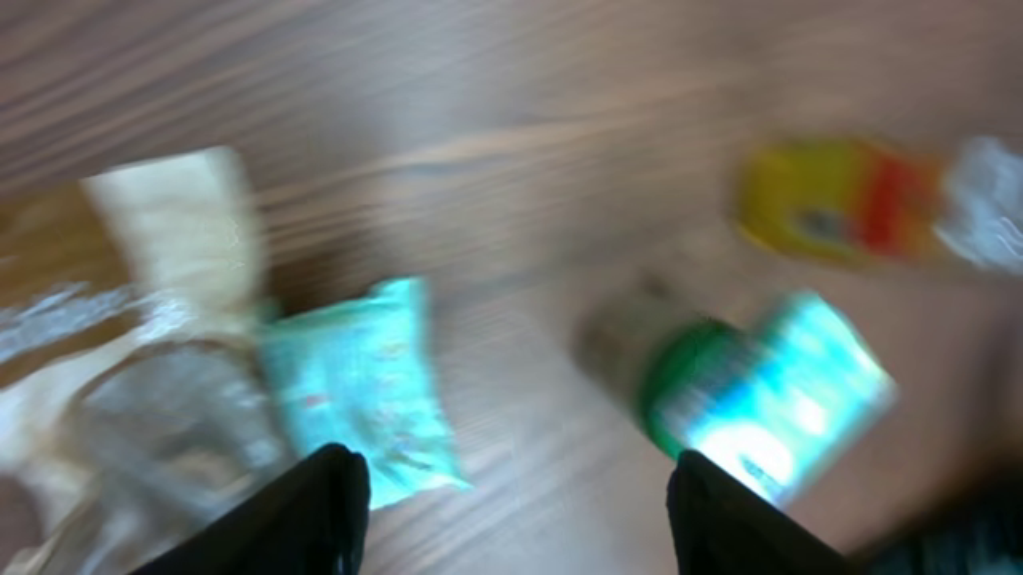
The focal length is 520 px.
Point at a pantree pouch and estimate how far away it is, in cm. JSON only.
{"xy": [346, 364], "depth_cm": 22.2}
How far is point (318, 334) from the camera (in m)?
0.215
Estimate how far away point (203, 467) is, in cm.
21.8
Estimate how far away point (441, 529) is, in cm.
29.2
